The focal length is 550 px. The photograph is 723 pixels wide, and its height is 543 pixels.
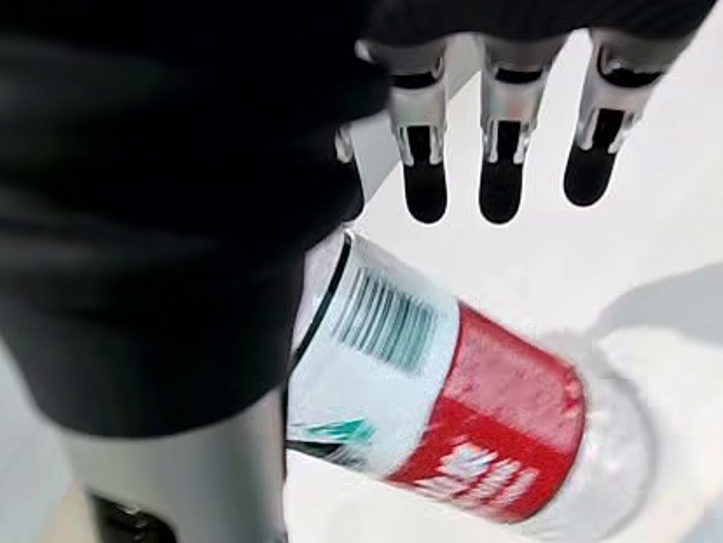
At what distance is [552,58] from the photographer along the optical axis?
110 mm

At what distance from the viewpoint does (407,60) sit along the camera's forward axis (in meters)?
0.087

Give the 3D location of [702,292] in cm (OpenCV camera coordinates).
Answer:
(12.1, 0.7, 18.5)

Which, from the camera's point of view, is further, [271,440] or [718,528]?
[718,528]

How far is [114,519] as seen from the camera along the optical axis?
65 millimetres

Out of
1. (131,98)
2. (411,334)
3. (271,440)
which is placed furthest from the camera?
(411,334)

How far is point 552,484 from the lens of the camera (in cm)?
13.3

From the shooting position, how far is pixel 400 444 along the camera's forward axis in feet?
0.390

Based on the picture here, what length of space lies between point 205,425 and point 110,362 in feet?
0.039

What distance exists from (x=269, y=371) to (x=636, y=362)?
0.172 m

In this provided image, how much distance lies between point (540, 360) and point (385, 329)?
0.158ft

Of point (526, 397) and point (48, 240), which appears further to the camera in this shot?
point (526, 397)

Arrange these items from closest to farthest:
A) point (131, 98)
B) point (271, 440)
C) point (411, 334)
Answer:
1. point (131, 98)
2. point (271, 440)
3. point (411, 334)

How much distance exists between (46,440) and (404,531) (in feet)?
2.571

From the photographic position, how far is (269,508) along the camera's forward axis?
7.0 centimetres

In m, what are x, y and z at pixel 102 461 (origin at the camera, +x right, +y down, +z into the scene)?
(-0.028, 0.021, 0.060)

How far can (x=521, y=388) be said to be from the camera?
12.9 centimetres

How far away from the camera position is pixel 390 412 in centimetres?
11.5

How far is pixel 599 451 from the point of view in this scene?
0.464 feet

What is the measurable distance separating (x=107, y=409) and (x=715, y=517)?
0.529ft

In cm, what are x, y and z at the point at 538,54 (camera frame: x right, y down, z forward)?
(3.3, -4.0, 10.4)

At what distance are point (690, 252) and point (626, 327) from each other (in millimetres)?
36

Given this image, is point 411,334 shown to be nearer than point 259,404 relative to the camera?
No
